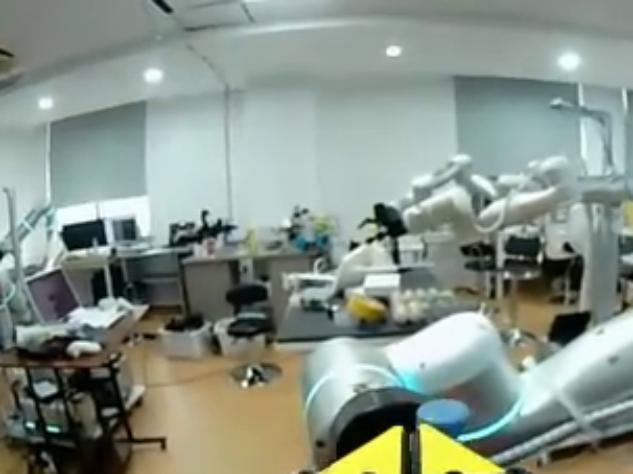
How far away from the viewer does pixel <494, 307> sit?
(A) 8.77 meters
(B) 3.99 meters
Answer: B
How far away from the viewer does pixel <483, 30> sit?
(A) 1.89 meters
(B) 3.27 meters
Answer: B
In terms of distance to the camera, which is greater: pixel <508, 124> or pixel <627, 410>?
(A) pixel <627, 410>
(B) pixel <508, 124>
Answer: B
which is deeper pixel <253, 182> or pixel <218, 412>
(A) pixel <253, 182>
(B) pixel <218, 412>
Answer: A
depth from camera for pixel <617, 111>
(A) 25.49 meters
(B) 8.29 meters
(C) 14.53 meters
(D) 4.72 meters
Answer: D
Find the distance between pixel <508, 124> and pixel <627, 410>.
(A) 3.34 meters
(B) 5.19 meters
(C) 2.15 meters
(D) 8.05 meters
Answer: B
